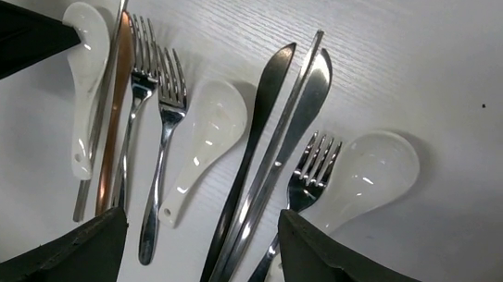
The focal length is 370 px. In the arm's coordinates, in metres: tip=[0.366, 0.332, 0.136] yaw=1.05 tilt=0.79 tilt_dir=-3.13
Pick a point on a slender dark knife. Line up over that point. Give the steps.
Slender dark knife: pixel (257, 135)
Spot straight below the gripper: (283, 165)
Error right in the image ≈ -0.020 m
Error up in the image ≈ 0.020 m
Image right, in the arm's axes = (cos(yaw), sin(yaw)) = (cos(1.05), sin(1.05)) = (0.498, 0.867)
Image up, in the arm's axes = (-sin(yaw), cos(yaw)) = (-0.867, 0.498)
Move = error right × image right + error up × image up = -0.020 × (0.498, 0.867) + 0.020 × (-0.867, 0.498) = (-0.027, -0.007) m
Goal = tip + move = (0.366, 0.332) + (-0.027, -0.007) = (0.339, 0.325) m
Distance to move = √((-0.027)² + (-0.007)²) = 0.028 m
Already lined up (within 0.02 m)? 0.028 ≥ 0.02, so no
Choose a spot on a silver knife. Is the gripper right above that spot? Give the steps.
Silver knife: pixel (305, 116)
Spot straight below the gripper: (283, 165)
Error right in the image ≈ 0.013 m
Error up in the image ≈ 0.034 m
Image right, in the arm's axes = (cos(yaw), sin(yaw)) = (cos(1.05), sin(1.05)) = (0.498, 0.867)
Image up, in the arm's axes = (-sin(yaw), cos(yaw)) = (-0.867, 0.498)
Move = error right × image right + error up × image up = 0.013 × (0.498, 0.867) + 0.034 × (-0.867, 0.498) = (-0.023, 0.028) m
Goal = tip + move = (0.366, 0.332) + (-0.023, 0.028) = (0.343, 0.360) m
Distance to move = √((-0.023)² + 0.028²) = 0.036 m
Lined up (within 0.02 m)? 0.036 ≥ 0.02, so no
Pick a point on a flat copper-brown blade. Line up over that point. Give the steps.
Flat copper-brown blade: pixel (115, 108)
Spot straight below the gripper: (283, 165)
Error right in the image ≈ -0.143 m
Error up in the image ≈ 0.036 m
Image right, in the arm's axes = (cos(yaw), sin(yaw)) = (cos(1.05), sin(1.05)) = (0.498, 0.867)
Image up, in the arm's axes = (-sin(yaw), cos(yaw)) = (-0.867, 0.498)
Move = error right × image right + error up × image up = -0.143 × (0.498, 0.867) + 0.036 × (-0.867, 0.498) = (-0.102, -0.106) m
Goal = tip + move = (0.366, 0.332) + (-0.102, -0.106) = (0.264, 0.226) m
Distance to move = √((-0.102)² + (-0.106)²) = 0.147 m
Already lined up (within 0.02 m)? 0.147 ≥ 0.02, so no
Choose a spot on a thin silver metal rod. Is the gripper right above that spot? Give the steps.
Thin silver metal rod: pixel (112, 60)
Spot straight below the gripper: (283, 165)
Error right in the image ≈ -0.143 m
Error up in the image ≈ 0.074 m
Image right, in the arm's axes = (cos(yaw), sin(yaw)) = (cos(1.05), sin(1.05)) = (0.498, 0.867)
Image up, in the arm's axes = (-sin(yaw), cos(yaw)) = (-0.867, 0.498)
Move = error right × image right + error up × image up = -0.143 × (0.498, 0.867) + 0.074 × (-0.867, 0.498) = (-0.135, -0.087) m
Goal = tip + move = (0.366, 0.332) + (-0.135, -0.087) = (0.231, 0.245) m
Distance to move = √((-0.135)² + (-0.087)²) = 0.161 m
Lined up (within 0.02 m)? 0.161 ≥ 0.02, so no
